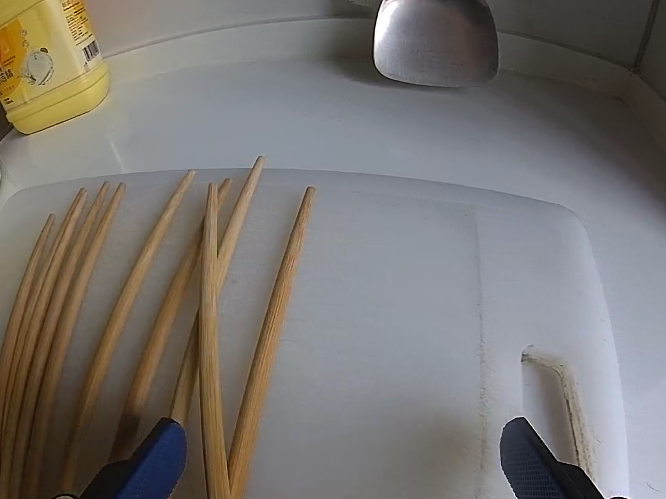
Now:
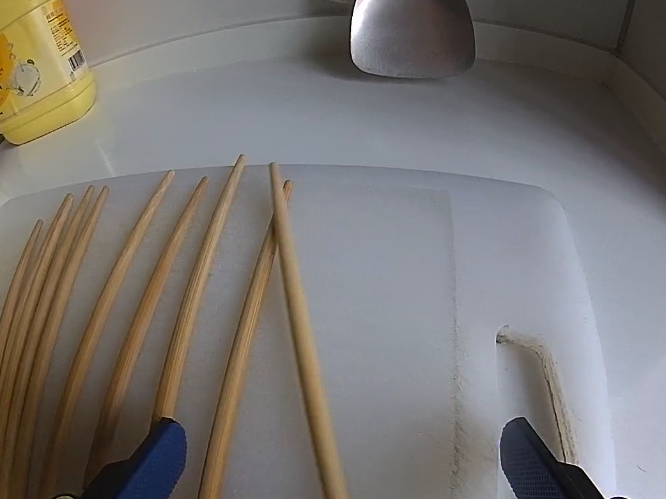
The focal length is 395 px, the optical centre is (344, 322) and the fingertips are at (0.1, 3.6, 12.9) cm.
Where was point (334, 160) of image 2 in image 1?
[356, 166]
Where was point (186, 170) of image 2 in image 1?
[205, 170]
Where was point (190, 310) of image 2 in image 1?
[210, 313]
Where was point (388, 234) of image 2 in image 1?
[414, 247]
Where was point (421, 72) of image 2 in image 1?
[443, 80]
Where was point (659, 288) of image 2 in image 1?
out of view
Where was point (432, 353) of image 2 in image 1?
[456, 367]
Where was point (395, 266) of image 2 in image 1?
[421, 280]
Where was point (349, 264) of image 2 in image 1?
[374, 275]
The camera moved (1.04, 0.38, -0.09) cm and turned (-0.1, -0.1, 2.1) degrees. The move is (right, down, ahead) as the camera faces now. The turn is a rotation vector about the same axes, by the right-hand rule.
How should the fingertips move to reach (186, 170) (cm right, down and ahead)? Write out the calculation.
In image 1: (205, 170)
Lens distortion: too large to triangulate
Estimated depth ≈ 19.6 cm
Right of the camera ≈ -8.8 cm
Down from the camera ≈ -8.5 cm
From the fingertips = (right, down, depth) - fingertips = (-8.8, -8.5, 19.6) - (0.1, 3.6, 12.9) = (-8.9, -12.1, 6.7) cm
Is that point where the fingertips would close? no
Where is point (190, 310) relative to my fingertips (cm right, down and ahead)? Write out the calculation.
In image 1: (210, 313)
Lens distortion: too large to triangulate
Estimated depth ≈ 14.5 cm
Right of the camera ≈ -6.0 cm
Down from the camera ≈ -0.5 cm
From the fingertips = (right, down, depth) - fingertips = (-6.0, -0.5, 14.5) - (0.1, 3.6, 12.9) = (-6.1, -4.1, 1.6) cm
Is that point where the fingertips would close? no
